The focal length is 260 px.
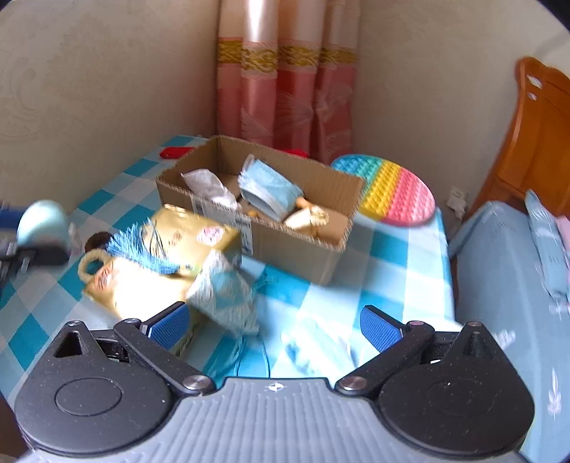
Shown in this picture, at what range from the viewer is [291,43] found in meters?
0.46

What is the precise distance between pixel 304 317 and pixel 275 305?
3.2cm

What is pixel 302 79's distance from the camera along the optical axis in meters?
0.52

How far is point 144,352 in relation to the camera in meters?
0.07

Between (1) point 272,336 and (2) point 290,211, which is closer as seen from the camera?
(1) point 272,336

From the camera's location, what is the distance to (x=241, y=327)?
0.711 feet

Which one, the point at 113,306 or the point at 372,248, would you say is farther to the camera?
the point at 372,248

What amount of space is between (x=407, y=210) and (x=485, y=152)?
2.796ft

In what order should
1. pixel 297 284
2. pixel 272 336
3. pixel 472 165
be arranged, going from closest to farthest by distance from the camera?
pixel 272 336, pixel 297 284, pixel 472 165

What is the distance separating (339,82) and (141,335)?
0.94 metres

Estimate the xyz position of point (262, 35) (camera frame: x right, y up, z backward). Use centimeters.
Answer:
(-2.5, 39.2, -38.5)

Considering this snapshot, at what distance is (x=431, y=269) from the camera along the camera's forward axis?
317 mm

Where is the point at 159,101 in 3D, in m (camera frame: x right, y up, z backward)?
(-0.231, 0.285, -0.438)

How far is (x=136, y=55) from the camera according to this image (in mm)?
327

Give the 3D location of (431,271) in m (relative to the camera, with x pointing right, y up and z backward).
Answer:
(0.211, -0.037, -0.313)

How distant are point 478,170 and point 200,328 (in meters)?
1.20

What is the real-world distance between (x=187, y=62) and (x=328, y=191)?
428mm

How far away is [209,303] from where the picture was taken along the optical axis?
0.19 m

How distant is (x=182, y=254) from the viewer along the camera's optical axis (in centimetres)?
22.0

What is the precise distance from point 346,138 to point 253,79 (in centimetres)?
63.8

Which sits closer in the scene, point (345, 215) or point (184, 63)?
point (345, 215)

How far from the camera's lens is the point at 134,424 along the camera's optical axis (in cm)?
3.8

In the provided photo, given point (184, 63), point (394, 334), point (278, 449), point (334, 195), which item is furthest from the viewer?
point (184, 63)
